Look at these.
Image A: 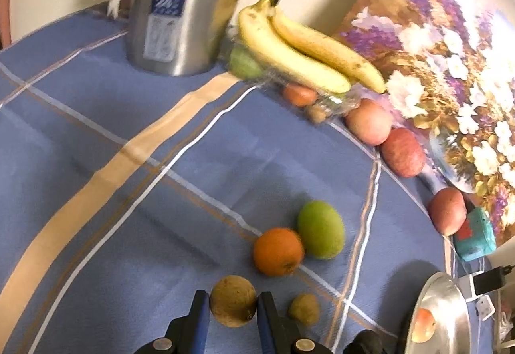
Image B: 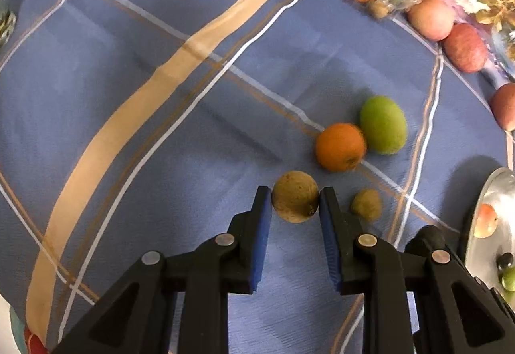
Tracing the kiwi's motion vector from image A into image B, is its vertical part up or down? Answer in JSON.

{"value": "up"}

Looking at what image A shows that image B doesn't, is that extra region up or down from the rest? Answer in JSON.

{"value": "up"}

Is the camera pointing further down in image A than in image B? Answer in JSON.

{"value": "no"}

